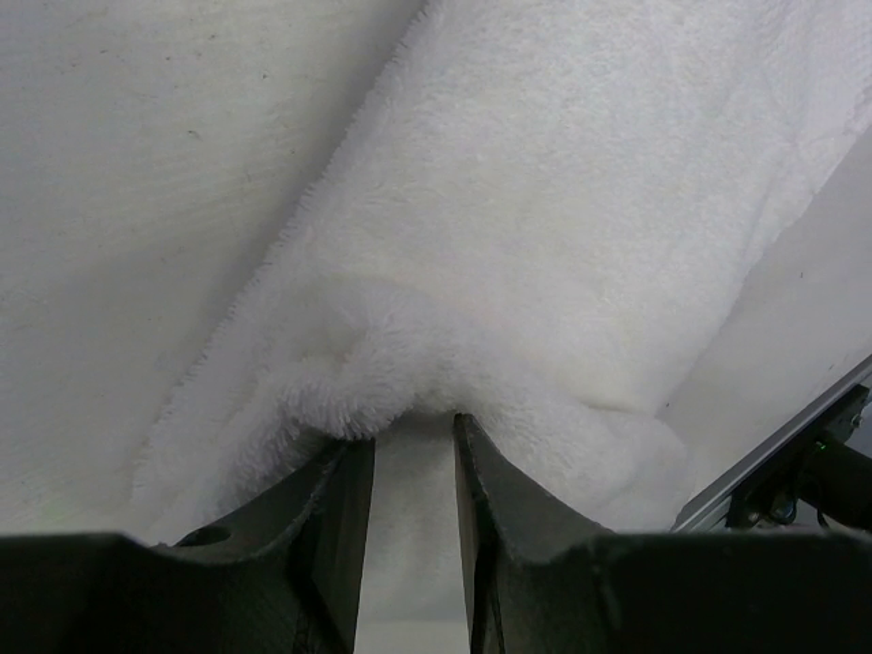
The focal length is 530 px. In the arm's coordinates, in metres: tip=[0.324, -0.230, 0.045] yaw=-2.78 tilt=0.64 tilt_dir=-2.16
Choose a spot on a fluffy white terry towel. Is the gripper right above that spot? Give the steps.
Fluffy white terry towel: pixel (540, 217)
Going straight down, the gripper lands at: (413, 416)
Error right in the picture ≈ 0.047 m
Error up in the picture ≈ 0.048 m
Picture right, in the arm's axes = (cos(yaw), sin(yaw)) = (cos(-2.78), sin(-2.78)) = (-0.935, -0.354)
Picture up, in the arm's axes = (-sin(yaw), cos(yaw)) = (0.354, -0.935)
Move = error right · picture right + error up · picture up = 0.047 · (-0.935, -0.354) + 0.048 · (0.354, -0.935) = (-0.027, -0.062) m
Target = tip + move = (0.324, -0.230) + (-0.027, -0.062) = (0.297, -0.292) m
Distance to move = √((-0.027)² + (-0.062)²) = 0.068 m
Lined up (within 0.02 m)? 0.068 ≥ 0.02, so no
